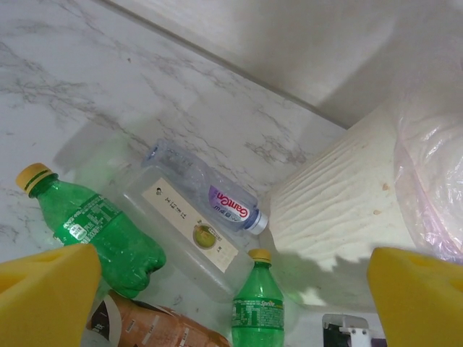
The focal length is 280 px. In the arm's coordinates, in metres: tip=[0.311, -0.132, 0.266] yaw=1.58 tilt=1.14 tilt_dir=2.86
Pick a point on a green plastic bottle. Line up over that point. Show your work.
Green plastic bottle: pixel (81, 217)
Where the gripper would land: (107, 308)
Offset right in the image ≈ -0.043 m
Offset up in the image ≈ 0.071 m
Image right, in the arm's axes = (cos(yaw), sin(yaw)) = (cos(1.58), sin(1.58)) = (-0.009, 1.000)
Image up, in the arm's axes = (-sin(yaw), cos(yaw)) = (-1.000, -0.009)
Move = offset right * image right + offset up * image up = -0.043 * (-0.009, 1.000) + 0.071 * (-1.000, -0.009) = (-0.071, -0.044) m
Goal = tip + move = (0.311, -0.132) + (-0.071, -0.044) = (0.240, -0.176) m
Length of the move = sqrt((-0.071)^2 + (-0.044)^2) = 0.084 m
Lined up already (within 0.02 m)? 0.084 >= 0.02, so no
